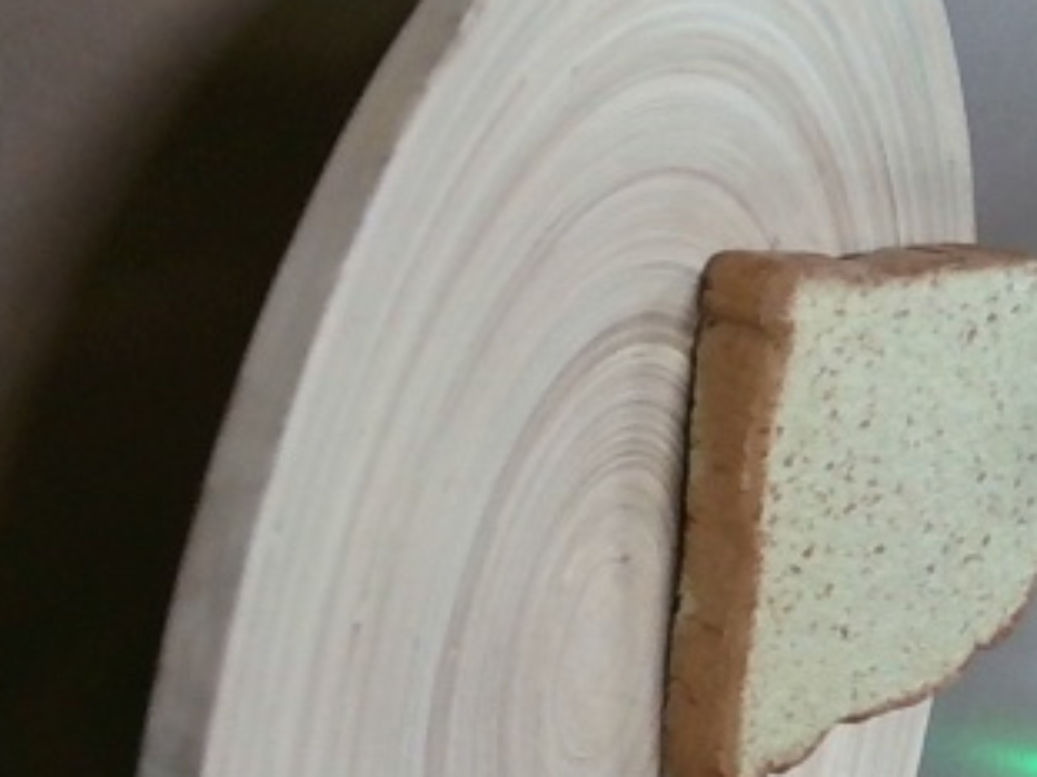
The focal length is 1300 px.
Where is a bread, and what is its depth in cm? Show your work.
Position in the image: (888, 405)
Edge pixels: (858, 717), (900, 249)
Apparent size = √((900 - 858)² + (717 - 249)²) = 470 px
Real size ≈ 10.6 cm
Distance = focal length · real size / apparent size = 1300 · 10.6 / 470 = 29.3 cm
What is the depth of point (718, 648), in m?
0.263
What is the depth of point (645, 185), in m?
0.211
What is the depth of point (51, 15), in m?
0.138
